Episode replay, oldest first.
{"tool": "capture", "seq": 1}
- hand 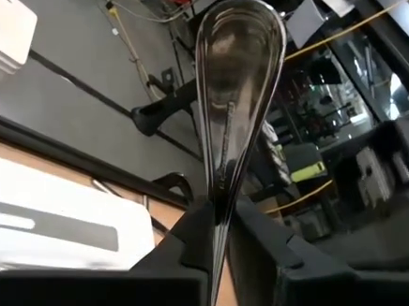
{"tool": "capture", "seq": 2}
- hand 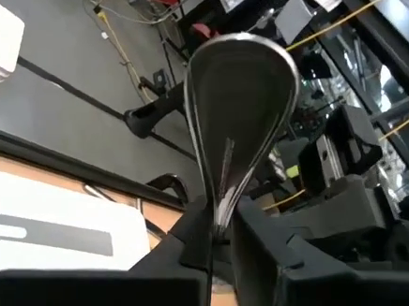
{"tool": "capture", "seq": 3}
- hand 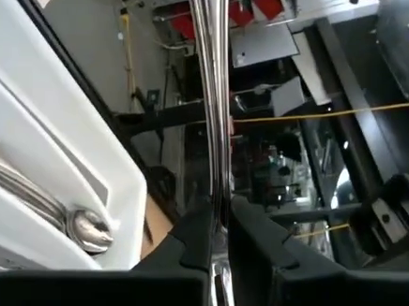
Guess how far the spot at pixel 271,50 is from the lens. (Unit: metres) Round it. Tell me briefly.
Roughly 4.4 m from the viewpoint.

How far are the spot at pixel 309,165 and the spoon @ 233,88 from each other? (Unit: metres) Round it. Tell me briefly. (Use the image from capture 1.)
They're about 2.7 m apart.

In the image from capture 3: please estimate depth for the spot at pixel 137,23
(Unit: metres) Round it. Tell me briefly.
3.3 m, roughly.

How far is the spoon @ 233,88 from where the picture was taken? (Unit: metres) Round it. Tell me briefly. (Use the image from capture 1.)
It's roughly 0.1 m from the lens.

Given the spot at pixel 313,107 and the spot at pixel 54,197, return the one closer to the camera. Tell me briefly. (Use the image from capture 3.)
The spot at pixel 54,197 is closer to the camera.

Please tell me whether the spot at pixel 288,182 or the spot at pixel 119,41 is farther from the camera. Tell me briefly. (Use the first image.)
It would be the spot at pixel 119,41.

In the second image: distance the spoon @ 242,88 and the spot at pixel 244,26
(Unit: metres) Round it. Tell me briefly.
Around 4.7 m, point to point.

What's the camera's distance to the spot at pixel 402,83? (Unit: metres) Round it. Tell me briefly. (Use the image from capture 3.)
The depth is 3.9 m.

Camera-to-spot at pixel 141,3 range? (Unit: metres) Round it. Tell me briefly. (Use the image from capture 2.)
I'd estimate 4.1 m.

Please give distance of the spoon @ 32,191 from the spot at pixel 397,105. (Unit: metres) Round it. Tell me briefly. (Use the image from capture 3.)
I get 4.4 m.

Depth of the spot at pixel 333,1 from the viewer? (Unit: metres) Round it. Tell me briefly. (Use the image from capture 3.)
Roughly 4.2 m from the viewpoint.

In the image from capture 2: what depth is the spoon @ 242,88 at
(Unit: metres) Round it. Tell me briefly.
The camera is 0.1 m from the spoon @ 242,88.

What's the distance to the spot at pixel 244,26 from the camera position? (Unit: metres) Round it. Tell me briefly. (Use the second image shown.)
4.4 m, roughly.

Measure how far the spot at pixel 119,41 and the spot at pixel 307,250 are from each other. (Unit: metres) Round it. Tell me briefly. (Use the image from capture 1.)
Roughly 3.1 m in a straight line.

